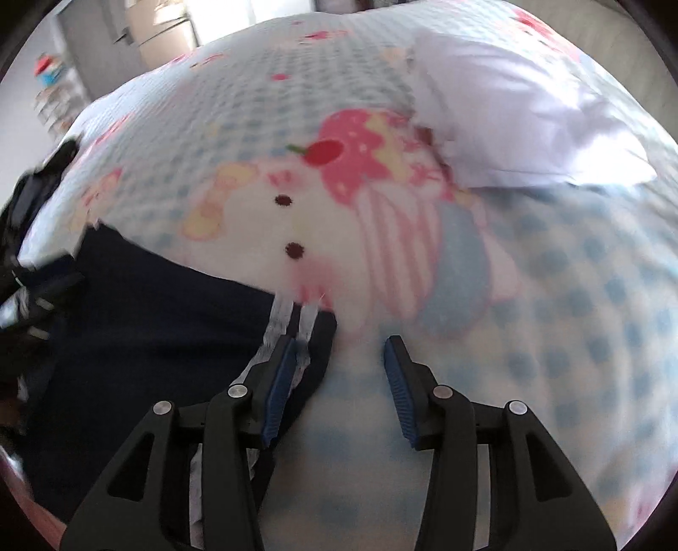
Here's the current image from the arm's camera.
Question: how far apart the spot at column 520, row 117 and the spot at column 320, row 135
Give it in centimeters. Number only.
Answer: 15.6

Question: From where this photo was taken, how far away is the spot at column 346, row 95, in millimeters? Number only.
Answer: 231

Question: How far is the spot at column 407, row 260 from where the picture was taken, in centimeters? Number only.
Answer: 13.1

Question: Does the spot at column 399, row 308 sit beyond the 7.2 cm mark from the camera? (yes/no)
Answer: Yes.

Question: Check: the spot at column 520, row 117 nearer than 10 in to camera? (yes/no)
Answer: Yes.

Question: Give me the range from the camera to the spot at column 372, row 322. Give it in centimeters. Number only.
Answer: 11.8

